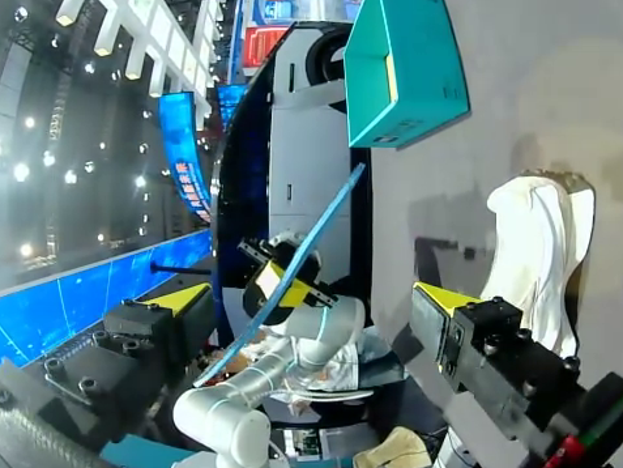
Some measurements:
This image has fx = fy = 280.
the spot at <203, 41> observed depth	576 centimeters
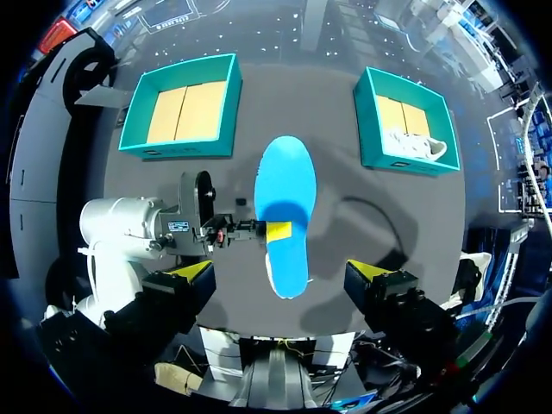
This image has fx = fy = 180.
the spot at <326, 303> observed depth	52 centimeters
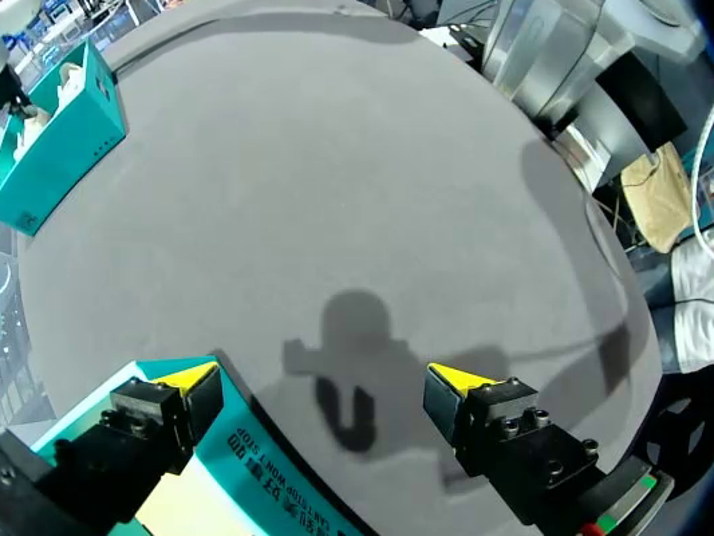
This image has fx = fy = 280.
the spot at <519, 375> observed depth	29 centimeters
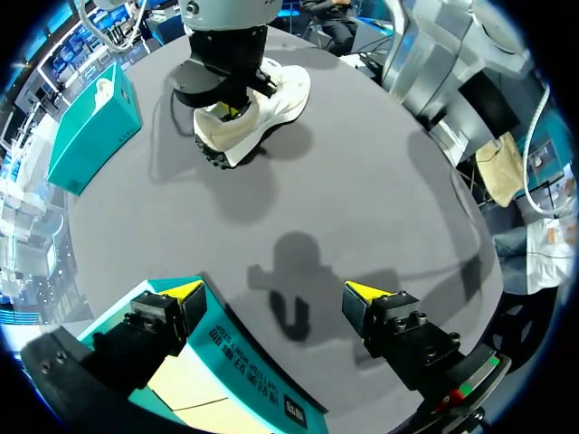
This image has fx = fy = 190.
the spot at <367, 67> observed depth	72 centimeters
